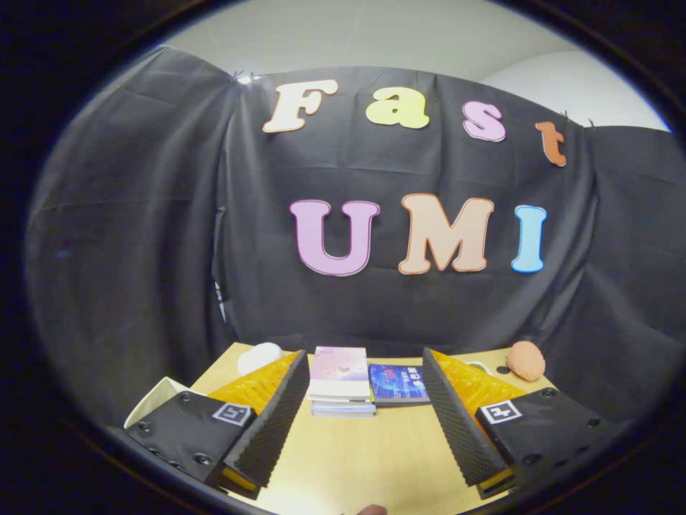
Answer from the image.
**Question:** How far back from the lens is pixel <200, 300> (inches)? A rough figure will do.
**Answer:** ~32 in

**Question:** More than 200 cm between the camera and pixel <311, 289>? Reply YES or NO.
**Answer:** NO

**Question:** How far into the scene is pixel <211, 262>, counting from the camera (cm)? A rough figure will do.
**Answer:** ~87 cm

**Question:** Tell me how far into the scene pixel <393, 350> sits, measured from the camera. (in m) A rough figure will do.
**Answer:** ~0.87 m

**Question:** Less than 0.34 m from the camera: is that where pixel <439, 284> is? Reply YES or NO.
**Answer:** NO

